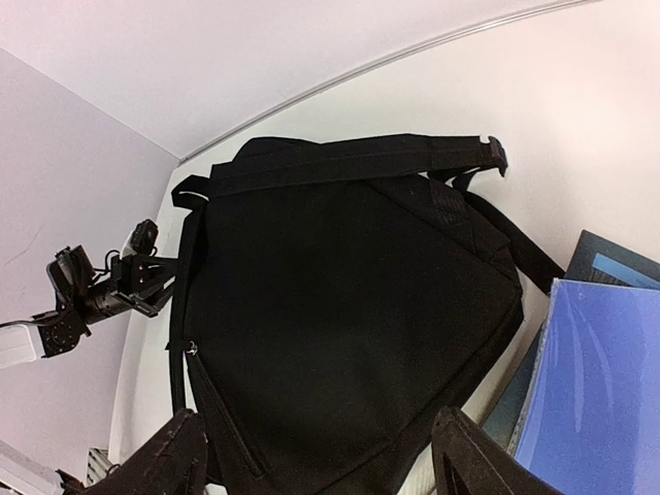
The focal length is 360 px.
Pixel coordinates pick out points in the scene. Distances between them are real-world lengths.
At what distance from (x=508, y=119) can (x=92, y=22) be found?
695 millimetres

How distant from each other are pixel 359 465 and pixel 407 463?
3.8cm

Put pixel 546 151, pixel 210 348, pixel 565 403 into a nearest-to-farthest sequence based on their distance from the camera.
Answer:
pixel 565 403, pixel 546 151, pixel 210 348

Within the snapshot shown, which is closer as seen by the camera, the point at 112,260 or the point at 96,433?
the point at 112,260

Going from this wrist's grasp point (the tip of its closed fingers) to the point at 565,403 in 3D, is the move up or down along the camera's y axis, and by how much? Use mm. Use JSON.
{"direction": "down", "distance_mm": 30}

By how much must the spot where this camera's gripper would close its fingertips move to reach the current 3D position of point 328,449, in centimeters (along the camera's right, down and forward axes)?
(0.2, 11.0, 16.1)

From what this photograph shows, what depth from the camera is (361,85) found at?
50.6 centimetres

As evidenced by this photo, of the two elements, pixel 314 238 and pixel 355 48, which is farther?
pixel 355 48

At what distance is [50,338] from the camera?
15.55 inches

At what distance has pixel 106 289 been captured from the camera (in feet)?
1.488

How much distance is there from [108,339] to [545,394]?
2.578ft

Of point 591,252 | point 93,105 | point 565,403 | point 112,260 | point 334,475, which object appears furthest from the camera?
point 93,105

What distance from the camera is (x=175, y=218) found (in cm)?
72.0

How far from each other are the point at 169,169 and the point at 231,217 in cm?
53.5

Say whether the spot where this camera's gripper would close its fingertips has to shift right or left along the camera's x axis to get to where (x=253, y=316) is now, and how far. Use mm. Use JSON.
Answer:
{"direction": "left", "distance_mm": 74}

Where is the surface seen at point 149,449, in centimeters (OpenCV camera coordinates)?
(-3.9, 4.5, 6.5)

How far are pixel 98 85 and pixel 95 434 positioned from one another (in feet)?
2.504

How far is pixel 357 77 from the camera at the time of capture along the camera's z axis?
0.522m

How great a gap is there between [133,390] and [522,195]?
0.711 m

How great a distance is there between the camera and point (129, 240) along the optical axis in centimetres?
50.4

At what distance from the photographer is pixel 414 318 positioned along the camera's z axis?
260 mm

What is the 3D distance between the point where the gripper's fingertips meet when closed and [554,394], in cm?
13.3

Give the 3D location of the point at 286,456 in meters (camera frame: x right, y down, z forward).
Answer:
(-0.032, 0.182, 0.274)

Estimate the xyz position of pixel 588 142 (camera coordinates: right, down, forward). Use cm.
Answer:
(25.7, -10.2, 26.7)

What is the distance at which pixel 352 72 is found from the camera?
54.8 centimetres

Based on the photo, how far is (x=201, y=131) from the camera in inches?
30.31

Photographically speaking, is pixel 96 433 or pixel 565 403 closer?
pixel 565 403
